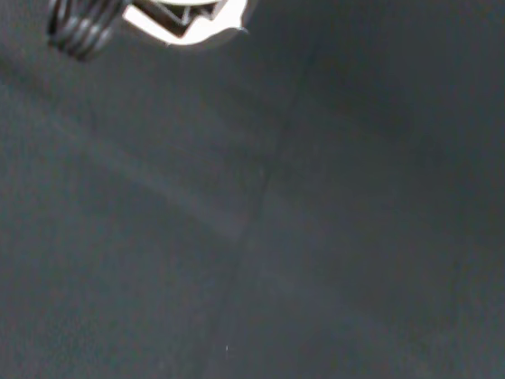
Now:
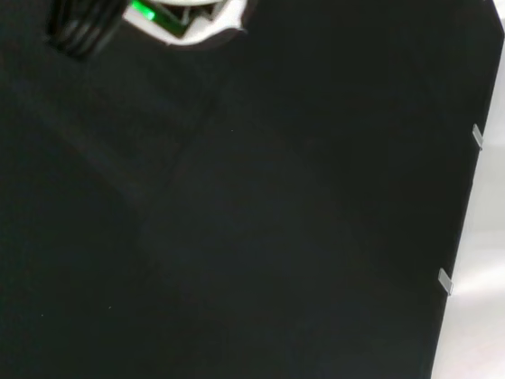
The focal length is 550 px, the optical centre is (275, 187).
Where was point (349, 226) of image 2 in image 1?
[469, 224]
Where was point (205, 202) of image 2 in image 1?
[301, 226]
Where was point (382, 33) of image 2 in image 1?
[458, 15]
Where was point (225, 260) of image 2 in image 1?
[336, 283]
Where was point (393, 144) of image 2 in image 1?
[500, 127]
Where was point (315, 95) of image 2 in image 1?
[397, 95]
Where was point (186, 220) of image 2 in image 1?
[285, 248]
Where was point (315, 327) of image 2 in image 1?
[457, 340]
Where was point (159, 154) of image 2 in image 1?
[244, 187]
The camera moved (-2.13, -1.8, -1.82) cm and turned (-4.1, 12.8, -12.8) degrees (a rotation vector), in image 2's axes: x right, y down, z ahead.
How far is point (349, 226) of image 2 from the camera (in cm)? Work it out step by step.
Match in image 1: (469, 224)
Lens distortion: small
Without the rotation = (469, 224) rotated by (4.1, -12.8, 12.8) degrees = (331, 210)
Parallax in x = 331 - 349 = -18 px
Pixels from centre = 331 - 275 = 56 px
Depth = (focal length × move right - pixels from centre × move ahead) / parallax = (550 × (-2.13) - 56 × (-1.82)) / (-18) = (-1171.5 - (-101.92)) / (-18) = -1069.58 / (-18) = 59.4 cm
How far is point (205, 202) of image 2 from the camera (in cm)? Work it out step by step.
Match in image 1: (301, 226)
Lens distortion: small
Without the rotation = (301, 226) rotated by (4.1, -12.8, 12.8) degrees = (173, 178)
Parallax in x = 173 - 205 = -32 px
Pixels from centre = 173 - 275 = -102 px
Depth = (focal length × move right - pixels from centre × move ahead) / parallax = (550 × (-2.13) - (-102) × (-1.82)) / (-32) = (-1171.5 - 185.64) / (-32) = -1357.14 / (-32) = 42.4 cm
